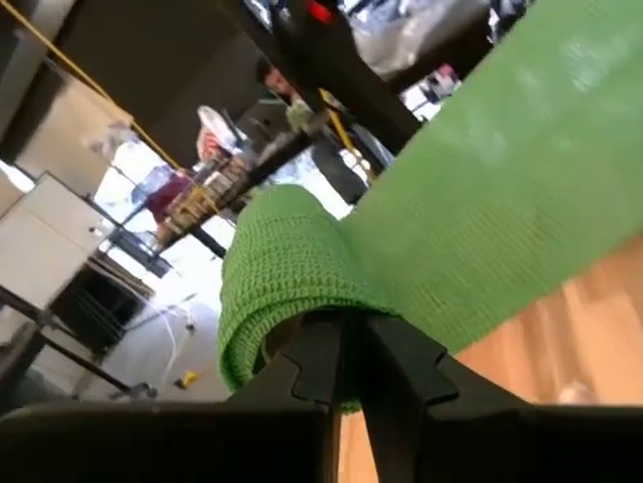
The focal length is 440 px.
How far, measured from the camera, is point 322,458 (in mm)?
35

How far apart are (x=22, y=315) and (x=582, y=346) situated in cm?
348.4

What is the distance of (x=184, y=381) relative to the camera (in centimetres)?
303.0

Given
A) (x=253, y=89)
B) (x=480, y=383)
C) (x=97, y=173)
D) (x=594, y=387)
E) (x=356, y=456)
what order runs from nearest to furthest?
1. (x=480, y=383)
2. (x=594, y=387)
3. (x=356, y=456)
4. (x=253, y=89)
5. (x=97, y=173)

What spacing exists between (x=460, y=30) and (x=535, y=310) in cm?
52.0

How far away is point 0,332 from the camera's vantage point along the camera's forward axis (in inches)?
111.81

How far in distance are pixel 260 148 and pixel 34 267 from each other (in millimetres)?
3052

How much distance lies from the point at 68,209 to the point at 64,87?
121.3 centimetres

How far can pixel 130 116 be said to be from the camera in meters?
3.684

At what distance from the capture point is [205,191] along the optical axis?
232.6 centimetres

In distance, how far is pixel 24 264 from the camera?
3.951 meters

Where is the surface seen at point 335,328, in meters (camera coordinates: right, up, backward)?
(0.003, -0.017, -0.086)

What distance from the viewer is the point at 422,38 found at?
83.2cm

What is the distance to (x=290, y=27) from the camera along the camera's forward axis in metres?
0.444

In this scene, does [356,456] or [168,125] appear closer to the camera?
[356,456]

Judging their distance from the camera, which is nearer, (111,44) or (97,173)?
(111,44)

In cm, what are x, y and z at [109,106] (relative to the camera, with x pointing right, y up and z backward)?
(-185.1, 117.1, -368.8)

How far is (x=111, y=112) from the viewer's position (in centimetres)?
371.9

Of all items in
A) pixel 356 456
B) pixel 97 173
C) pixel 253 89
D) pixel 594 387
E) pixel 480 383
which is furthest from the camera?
pixel 97 173

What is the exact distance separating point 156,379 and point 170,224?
1.587 m

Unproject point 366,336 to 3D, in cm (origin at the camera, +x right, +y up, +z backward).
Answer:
(0.9, -1.9, -8.8)

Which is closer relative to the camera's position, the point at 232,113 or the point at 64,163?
the point at 232,113

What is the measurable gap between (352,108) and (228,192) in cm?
189.6
